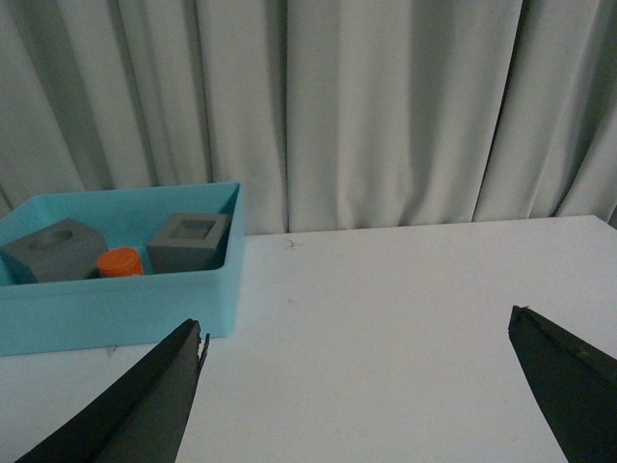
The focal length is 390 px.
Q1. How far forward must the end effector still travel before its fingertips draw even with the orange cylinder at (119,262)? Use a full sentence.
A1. For the fingertips to be even with the orange cylinder at (119,262), the arm must advance 30.0 cm.

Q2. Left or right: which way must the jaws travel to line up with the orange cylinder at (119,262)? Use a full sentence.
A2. The orange cylinder at (119,262) is positioned to the gripper's left.

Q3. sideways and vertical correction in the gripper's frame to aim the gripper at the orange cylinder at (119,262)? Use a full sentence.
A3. To center the orange cylinder at (119,262) on the tool axis, the gripper moves 23.5 cm left and 18.5 cm down.

